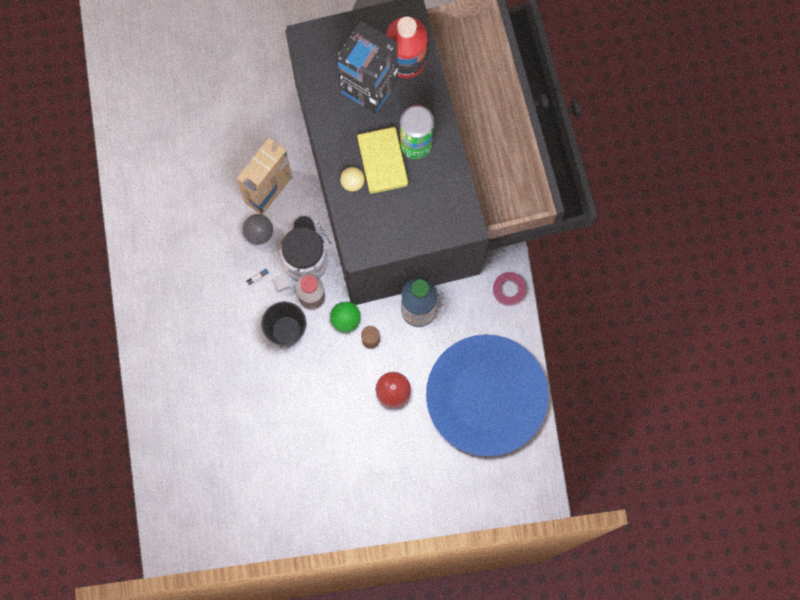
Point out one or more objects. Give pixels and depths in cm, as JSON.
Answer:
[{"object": "box", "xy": [265, 176], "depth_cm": 286.6}, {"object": "sponge", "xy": [382, 160], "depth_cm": 273.3}]

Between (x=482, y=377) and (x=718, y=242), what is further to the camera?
(x=718, y=242)

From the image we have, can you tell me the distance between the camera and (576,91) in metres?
3.951

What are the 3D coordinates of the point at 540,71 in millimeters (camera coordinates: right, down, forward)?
(251, -408, 2945)

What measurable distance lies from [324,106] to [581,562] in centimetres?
143.2

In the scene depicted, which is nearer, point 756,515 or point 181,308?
point 181,308

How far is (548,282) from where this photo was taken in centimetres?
385.9

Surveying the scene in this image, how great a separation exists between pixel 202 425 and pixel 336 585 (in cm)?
49.9

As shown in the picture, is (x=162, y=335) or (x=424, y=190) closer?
(x=424, y=190)

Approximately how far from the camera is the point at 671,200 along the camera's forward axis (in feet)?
12.791

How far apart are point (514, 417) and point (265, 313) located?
482 mm

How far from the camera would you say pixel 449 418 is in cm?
295.3

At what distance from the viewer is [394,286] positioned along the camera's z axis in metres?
2.923

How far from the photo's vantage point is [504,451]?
9.612ft

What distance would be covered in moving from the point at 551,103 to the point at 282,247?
53.8 centimetres

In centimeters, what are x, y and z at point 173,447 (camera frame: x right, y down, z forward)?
(-40.5, 26.4, 295.1)

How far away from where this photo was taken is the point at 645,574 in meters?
3.729

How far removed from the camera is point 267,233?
9.781 ft
